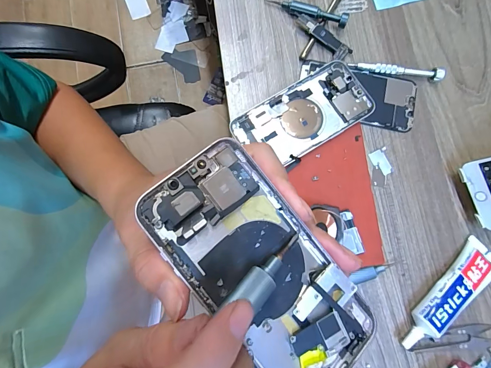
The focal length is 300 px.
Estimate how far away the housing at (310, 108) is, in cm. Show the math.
Edge pixels: (240, 144), (355, 75)
True size ≈ 14.3 cm
Size in the image = √((355 - 240)² + (144 - 75)²) = 134 px
Depth = focal length · true size / size in the image = 300 · 14.3 / 134 = 32.0 cm
